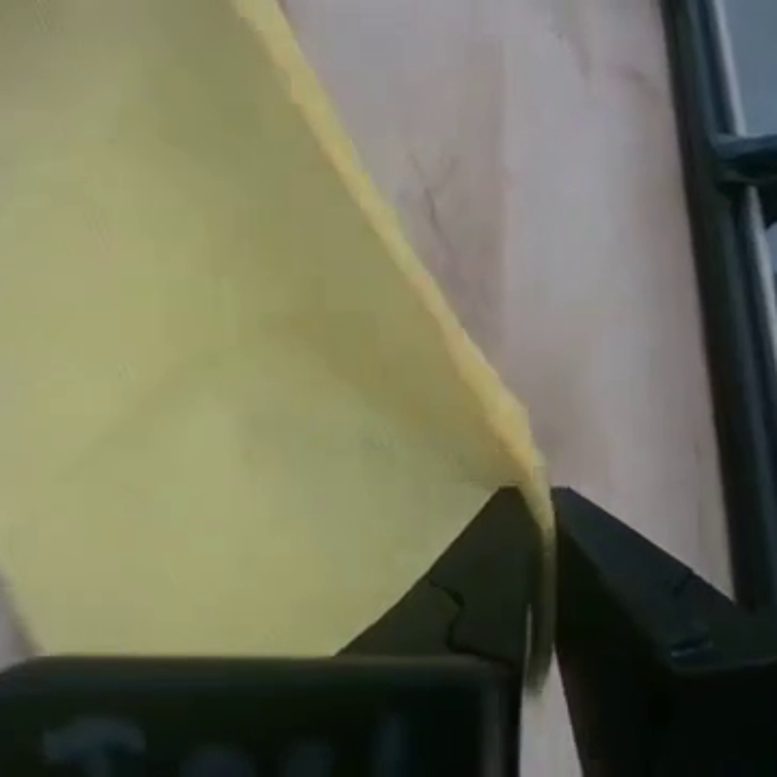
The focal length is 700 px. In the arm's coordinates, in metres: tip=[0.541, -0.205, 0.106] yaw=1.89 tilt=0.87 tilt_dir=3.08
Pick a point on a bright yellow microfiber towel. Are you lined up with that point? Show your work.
Bright yellow microfiber towel: pixel (236, 417)
Spot straight below the gripper: (348, 602)
Offset right in the picture ≈ -0.038 m
Offset up in the picture ≈ 0.046 m
Picture right, in the arm's axes = (cos(yaw), sin(yaw)) = (cos(1.89), sin(1.89)) = (-0.314, 0.949)
Picture up, in the arm's axes = (-sin(yaw), cos(yaw)) = (-0.949, -0.314)
Move = offset right × picture right + offset up × picture up = -0.038 × (-0.314, 0.949) + 0.046 × (-0.949, -0.314) = (-0.032, -0.051) m
Goal = tip + move = (0.541, -0.205) + (-0.032, -0.051) = (0.509, -0.256) m
Length of the move = √((-0.032)² + (-0.051)²) = 0.060 m
Lined up (within 0.02 m)? 0.060 ≥ 0.02, so no
